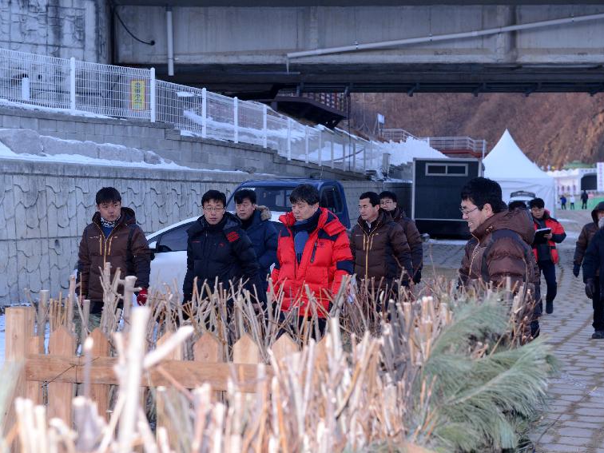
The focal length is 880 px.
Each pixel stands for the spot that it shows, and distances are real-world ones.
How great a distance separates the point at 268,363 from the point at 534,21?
64.4ft

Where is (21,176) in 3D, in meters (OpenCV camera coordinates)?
(-3.68, -0.65, 11.58)

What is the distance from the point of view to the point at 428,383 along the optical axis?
322 centimetres

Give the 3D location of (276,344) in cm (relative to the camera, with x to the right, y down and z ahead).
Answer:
(-10, 47, 351)

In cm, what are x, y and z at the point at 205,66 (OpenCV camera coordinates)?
(-256, -425, 2348)

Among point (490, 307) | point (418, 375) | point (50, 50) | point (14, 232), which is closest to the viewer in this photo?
point (418, 375)

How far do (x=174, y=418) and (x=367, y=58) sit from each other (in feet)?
69.7

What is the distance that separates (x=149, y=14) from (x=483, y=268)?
63.1ft

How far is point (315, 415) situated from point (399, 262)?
5170mm

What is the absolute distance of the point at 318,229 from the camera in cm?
589

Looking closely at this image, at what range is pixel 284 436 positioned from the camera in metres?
2.20

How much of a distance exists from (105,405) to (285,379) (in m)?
1.72

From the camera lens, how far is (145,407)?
4.00 metres

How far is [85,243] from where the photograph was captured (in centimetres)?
657

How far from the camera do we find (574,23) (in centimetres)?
2184

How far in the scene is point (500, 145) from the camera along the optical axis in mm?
41182

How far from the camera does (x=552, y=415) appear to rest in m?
5.97

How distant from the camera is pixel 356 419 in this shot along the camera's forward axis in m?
2.68

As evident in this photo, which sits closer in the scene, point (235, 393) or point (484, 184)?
point (235, 393)

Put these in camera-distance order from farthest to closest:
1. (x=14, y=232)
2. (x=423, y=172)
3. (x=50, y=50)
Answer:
(x=423, y=172) > (x=50, y=50) > (x=14, y=232)

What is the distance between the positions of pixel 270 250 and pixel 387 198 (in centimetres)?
212

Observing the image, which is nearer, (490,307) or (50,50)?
(490,307)
